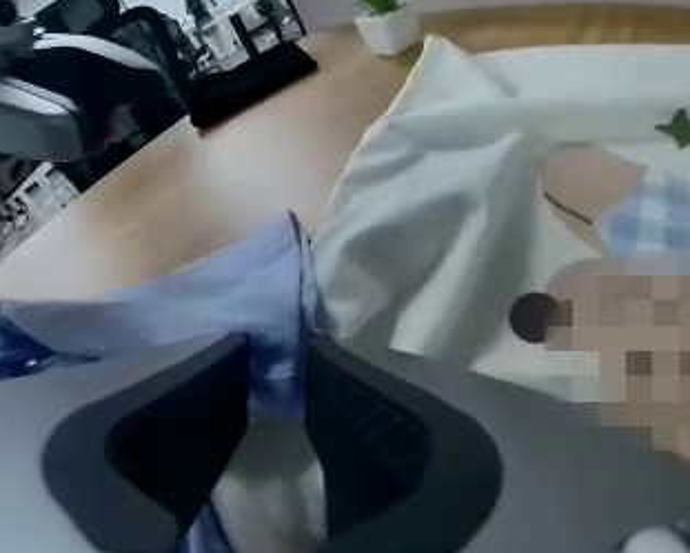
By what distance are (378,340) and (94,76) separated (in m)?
0.221

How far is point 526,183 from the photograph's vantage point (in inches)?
5.80

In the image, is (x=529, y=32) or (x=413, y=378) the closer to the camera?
(x=413, y=378)

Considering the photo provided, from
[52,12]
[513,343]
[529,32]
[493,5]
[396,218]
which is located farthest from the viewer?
[52,12]

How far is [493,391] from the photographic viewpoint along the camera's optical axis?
0.079 meters

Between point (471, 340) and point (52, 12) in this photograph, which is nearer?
point (471, 340)

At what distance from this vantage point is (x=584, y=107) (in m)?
0.157

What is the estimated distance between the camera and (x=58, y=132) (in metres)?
0.106

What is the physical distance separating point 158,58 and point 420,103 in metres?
0.856

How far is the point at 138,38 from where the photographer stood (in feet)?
2.069

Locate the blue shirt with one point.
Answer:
(125, 309)

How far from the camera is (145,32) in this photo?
63.1 cm

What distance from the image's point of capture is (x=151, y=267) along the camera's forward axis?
21.5 cm

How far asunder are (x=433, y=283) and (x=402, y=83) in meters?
0.209

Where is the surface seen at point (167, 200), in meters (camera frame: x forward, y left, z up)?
(0.271, 0.159, 0.062)

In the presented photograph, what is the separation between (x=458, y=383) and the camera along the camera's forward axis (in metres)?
0.084

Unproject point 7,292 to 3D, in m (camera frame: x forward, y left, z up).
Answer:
(0.279, 0.373, -0.047)

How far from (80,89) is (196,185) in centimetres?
13.1
